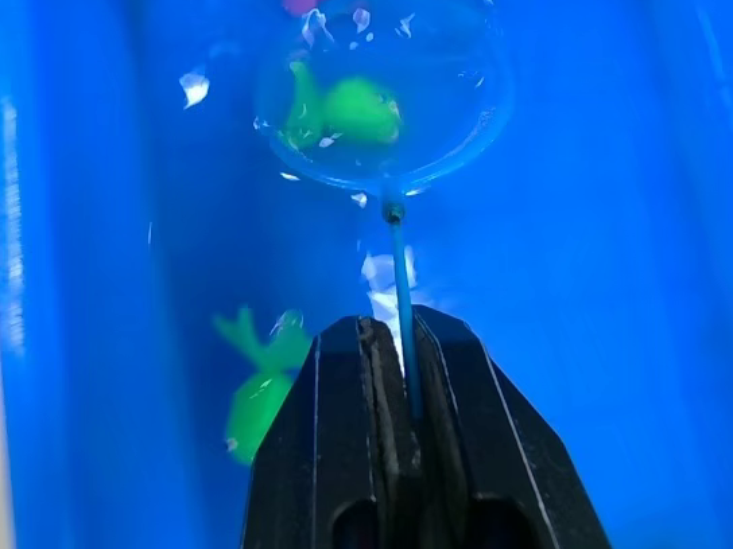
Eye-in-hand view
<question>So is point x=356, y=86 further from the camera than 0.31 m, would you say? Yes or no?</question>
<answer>No</answer>
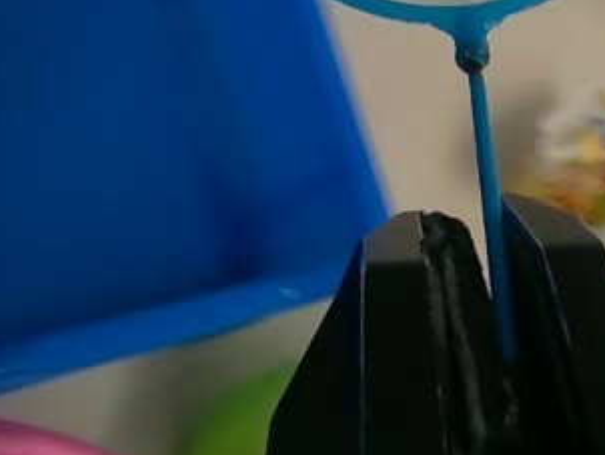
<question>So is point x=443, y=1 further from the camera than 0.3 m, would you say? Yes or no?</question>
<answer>No</answer>
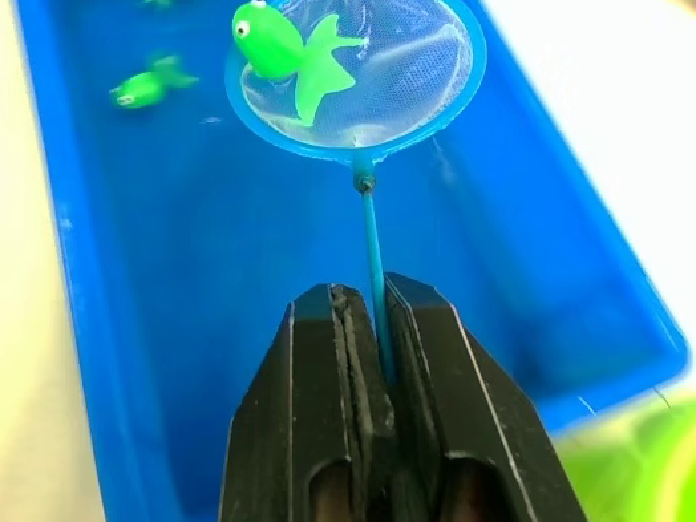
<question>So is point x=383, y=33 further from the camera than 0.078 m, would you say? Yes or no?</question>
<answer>Yes</answer>
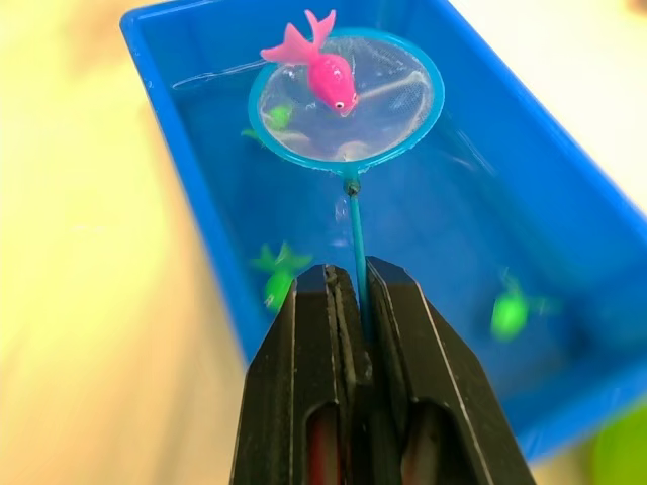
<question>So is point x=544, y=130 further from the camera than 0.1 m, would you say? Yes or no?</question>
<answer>Yes</answer>
